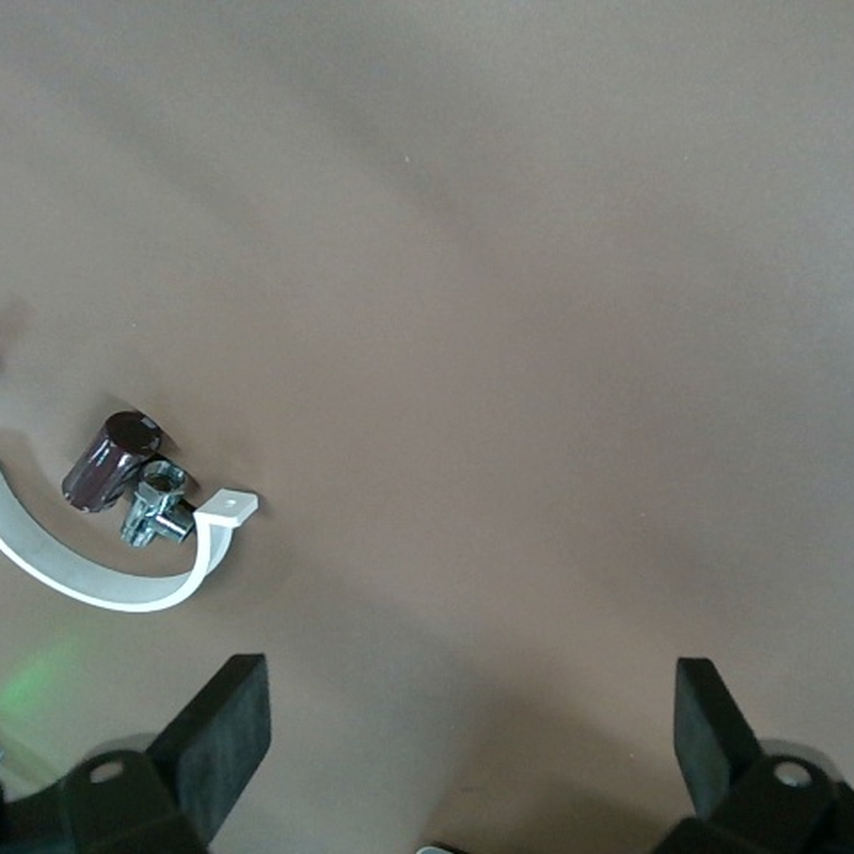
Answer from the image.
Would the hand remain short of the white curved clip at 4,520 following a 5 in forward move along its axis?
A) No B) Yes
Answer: B)
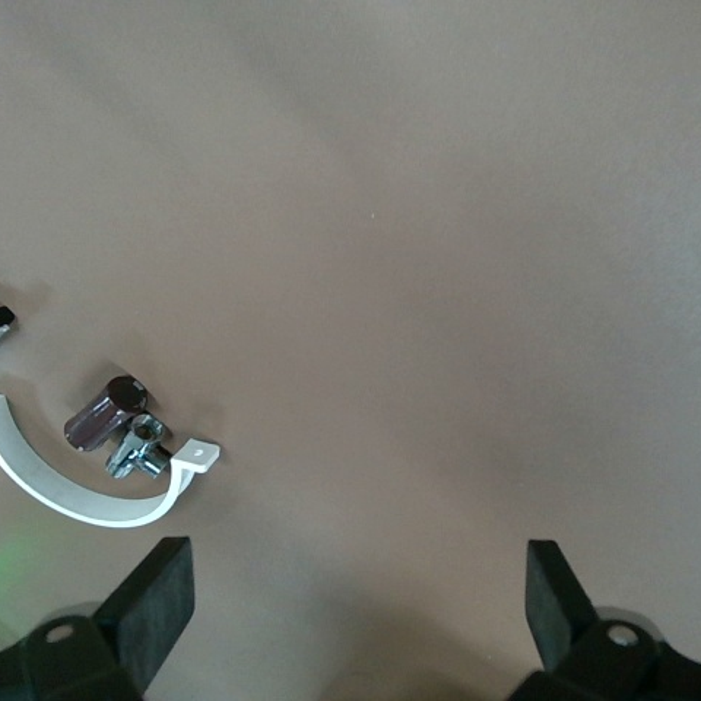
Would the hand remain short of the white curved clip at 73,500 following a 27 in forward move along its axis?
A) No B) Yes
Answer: A)
